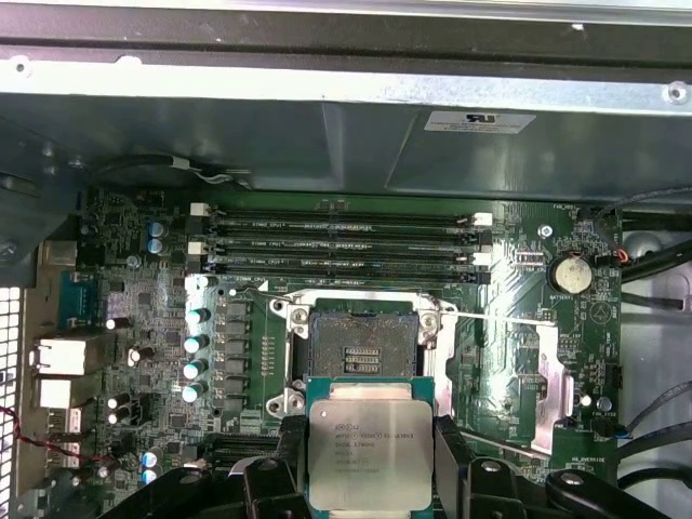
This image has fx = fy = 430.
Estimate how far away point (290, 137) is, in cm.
15.1
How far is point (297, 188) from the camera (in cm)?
23.5
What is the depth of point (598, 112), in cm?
8.9
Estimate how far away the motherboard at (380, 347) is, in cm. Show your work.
Real span ≈ 28.0 cm
Edges: (115, 350), (619, 345)
Apparent span = sqrt((619 - 115)^2 + (350 - 345)^2) = 504 px
Depth = focal length * real span / apparent span = 430 * 28.0 / 504 = 23.9 cm
